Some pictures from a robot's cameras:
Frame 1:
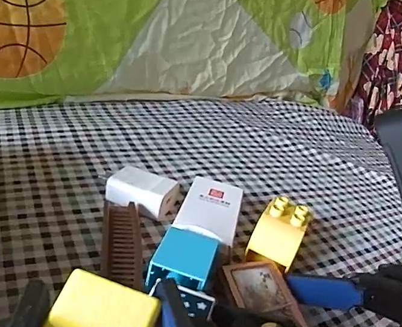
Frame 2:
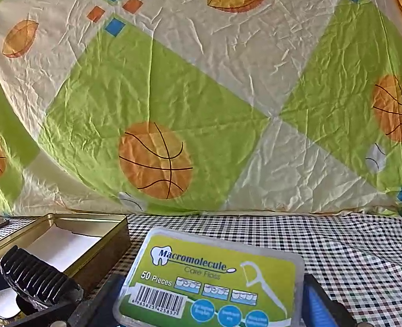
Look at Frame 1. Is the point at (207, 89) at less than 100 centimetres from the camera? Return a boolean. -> true
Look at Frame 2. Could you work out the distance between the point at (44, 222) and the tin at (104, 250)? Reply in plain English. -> The Euclidean distance from the point at (44, 222) to the tin at (104, 250) measures 20.5 centimetres.
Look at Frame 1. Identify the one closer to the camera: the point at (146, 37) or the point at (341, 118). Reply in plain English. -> Measured from the camera, the closer of the point at (146, 37) and the point at (341, 118) is the point at (146, 37).
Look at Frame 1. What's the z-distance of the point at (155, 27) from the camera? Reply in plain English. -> The camera is separated from the point at (155, 27) by 44.9 centimetres.
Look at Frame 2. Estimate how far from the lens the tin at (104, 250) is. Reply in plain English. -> The tin at (104, 250) has a depth from the camera of 31.3 centimetres.
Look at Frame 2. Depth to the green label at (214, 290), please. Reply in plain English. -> The camera sees the green label at (214, 290) at a depth of 8.8 centimetres.
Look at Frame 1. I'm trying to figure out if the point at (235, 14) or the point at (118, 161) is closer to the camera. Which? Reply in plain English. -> Out of the point at (235, 14) and the point at (118, 161), closest to the camera is the point at (118, 161).
